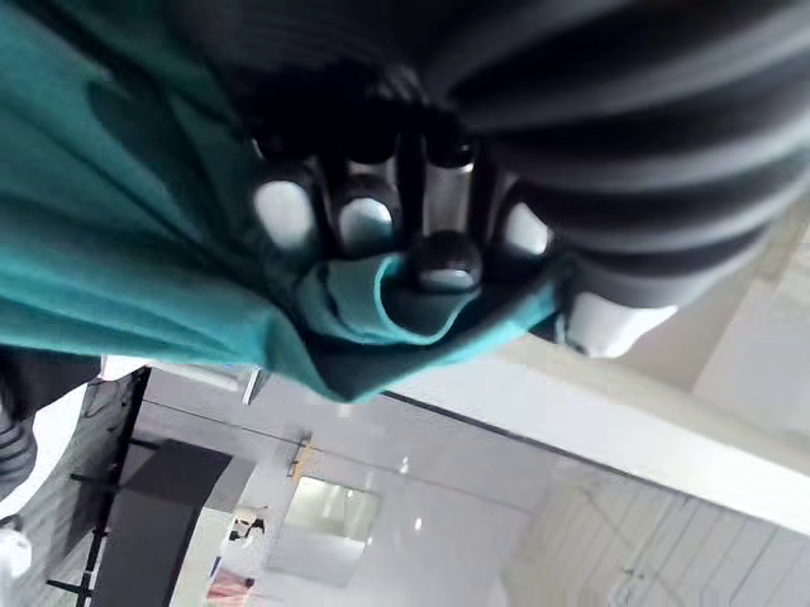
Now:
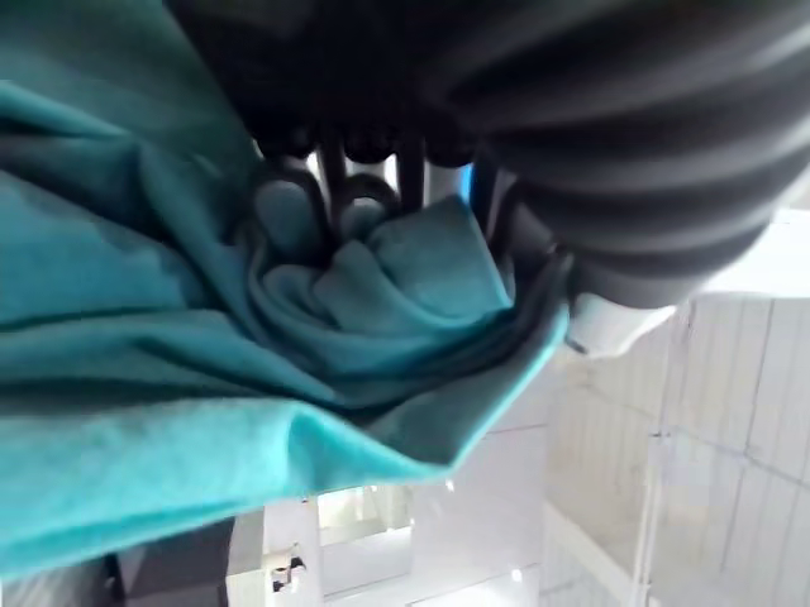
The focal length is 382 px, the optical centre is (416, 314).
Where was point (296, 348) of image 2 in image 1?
moved
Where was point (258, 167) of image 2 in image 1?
on the gripper
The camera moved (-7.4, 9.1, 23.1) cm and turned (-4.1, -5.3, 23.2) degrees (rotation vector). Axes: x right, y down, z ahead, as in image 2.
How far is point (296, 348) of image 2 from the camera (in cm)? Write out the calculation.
Same point in image 1: it moved, so can't triangulate
Depth: about 7.7 cm
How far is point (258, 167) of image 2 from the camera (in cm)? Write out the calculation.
Same point in image 1: it moves with the camera, so can't triangulate
Depth: about 7.2 cm
